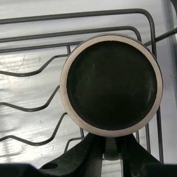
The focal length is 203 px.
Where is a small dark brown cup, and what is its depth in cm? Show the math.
Location: (111, 91)
Opposite edges: (59, 86), (163, 86)
Apparent size = 163 - 59 = 104 px
True size ≈ 4.9 cm
Depth = focal length · true size / apparent size = 203 · 4.9 / 104 = 9.6 cm
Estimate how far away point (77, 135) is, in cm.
24.7
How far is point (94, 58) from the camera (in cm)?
9.6
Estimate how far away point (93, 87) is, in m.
0.098
